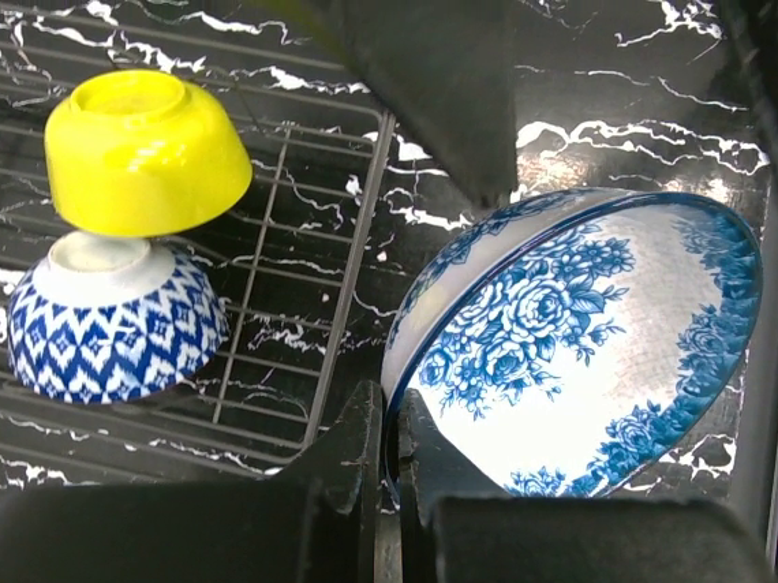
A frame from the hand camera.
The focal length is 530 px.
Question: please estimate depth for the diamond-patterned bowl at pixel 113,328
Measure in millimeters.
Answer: Roughly 263 millimeters

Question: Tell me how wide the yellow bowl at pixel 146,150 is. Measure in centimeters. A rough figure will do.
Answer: Roughly 10 centimeters

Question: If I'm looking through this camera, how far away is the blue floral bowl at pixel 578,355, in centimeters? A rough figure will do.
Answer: Roughly 18 centimeters

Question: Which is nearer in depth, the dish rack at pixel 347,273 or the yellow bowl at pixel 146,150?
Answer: The yellow bowl

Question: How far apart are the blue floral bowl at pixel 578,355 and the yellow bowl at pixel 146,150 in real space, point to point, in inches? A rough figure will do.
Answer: Roughly 9 inches

